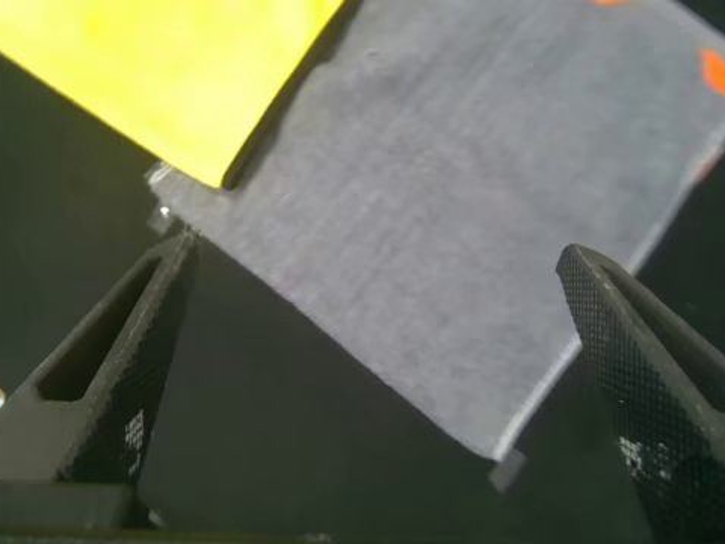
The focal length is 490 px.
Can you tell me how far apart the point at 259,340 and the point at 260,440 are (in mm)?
73

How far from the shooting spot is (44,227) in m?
0.381

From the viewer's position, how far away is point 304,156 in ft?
1.237

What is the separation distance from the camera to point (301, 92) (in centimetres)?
38.4

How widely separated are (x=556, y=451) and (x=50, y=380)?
34.9 centimetres

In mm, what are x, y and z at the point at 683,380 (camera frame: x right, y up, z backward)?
(54, -18, -85)

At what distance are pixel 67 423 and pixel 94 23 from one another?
1.398 feet

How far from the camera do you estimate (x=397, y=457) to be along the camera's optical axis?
35.2cm

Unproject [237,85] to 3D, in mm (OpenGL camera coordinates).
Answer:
(-97, 145, -377)

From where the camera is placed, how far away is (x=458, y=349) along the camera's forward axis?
0.359 metres

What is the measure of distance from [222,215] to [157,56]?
0.140m

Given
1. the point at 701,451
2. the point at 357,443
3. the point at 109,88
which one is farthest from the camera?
the point at 109,88

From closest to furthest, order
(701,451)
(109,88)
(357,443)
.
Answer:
(701,451) → (357,443) → (109,88)

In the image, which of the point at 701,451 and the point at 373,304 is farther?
the point at 373,304

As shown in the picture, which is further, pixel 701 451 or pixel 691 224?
pixel 691 224

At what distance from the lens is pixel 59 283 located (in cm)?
37.5

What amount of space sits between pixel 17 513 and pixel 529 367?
13.51 inches

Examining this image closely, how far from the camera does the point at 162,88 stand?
380 mm

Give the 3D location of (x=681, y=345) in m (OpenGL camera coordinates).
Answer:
(0.060, -0.014, -0.094)

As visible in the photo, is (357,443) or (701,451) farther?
(357,443)

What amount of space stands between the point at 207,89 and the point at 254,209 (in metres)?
0.102

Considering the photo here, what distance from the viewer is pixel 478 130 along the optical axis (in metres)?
0.377

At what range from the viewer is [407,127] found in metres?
0.378
